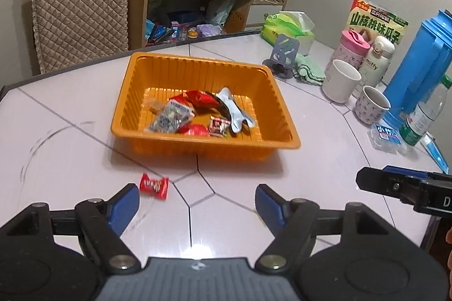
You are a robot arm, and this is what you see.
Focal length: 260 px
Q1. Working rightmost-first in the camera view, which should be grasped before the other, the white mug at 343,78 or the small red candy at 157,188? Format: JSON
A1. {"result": "the white mug"}

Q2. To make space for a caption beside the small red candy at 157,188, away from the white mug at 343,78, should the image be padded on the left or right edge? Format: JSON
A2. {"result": "left"}

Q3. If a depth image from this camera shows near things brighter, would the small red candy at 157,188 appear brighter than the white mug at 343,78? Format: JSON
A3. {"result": "yes"}

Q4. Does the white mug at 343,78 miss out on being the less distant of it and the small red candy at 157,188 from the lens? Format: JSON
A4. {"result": "yes"}

